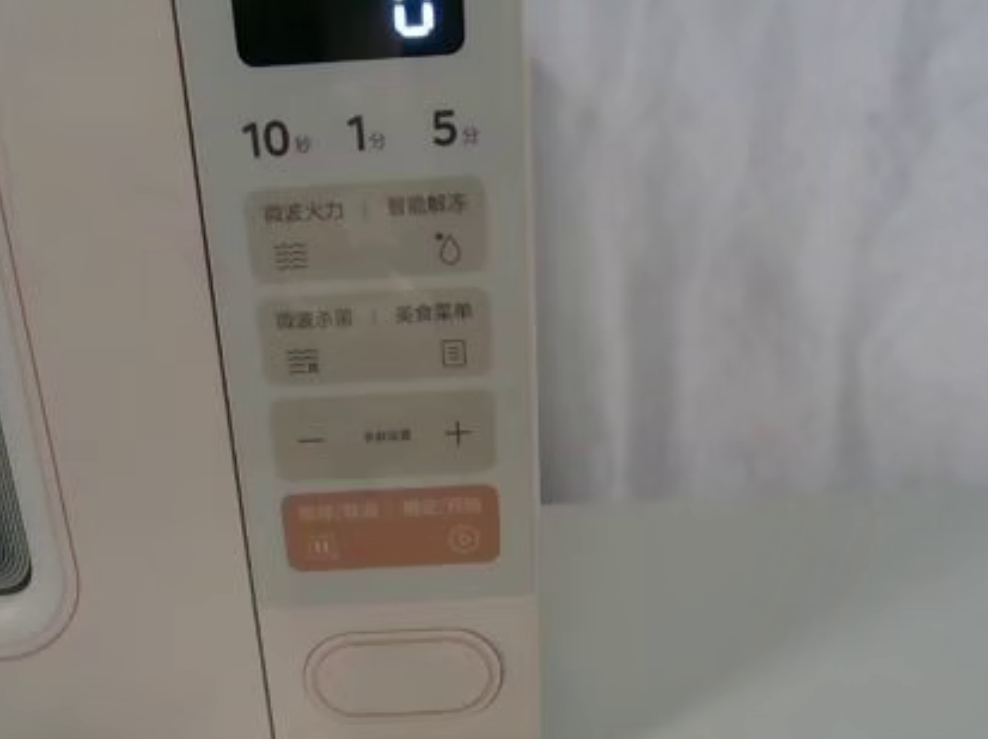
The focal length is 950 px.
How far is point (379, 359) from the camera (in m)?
0.239
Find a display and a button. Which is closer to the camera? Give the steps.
Display: at (350, 1), depth: about 21.0 cm
Button: at (424, 670), depth: about 27.1 cm
Compare the depths: 21.0 < 27.1
Answer: display
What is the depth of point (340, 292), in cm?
23.3
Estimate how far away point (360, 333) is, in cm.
23.6
